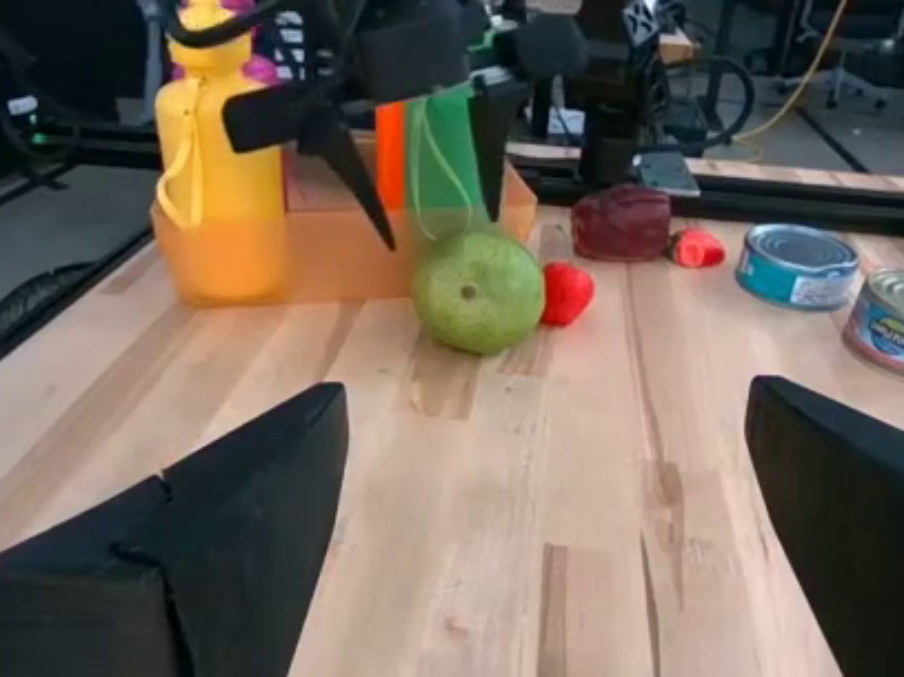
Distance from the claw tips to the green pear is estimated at 30.6 centimeters.
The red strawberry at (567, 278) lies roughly 37.6 centimeters from the fingertips.
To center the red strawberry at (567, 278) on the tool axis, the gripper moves 3.5 centimeters right and 10.4 centimeters down.
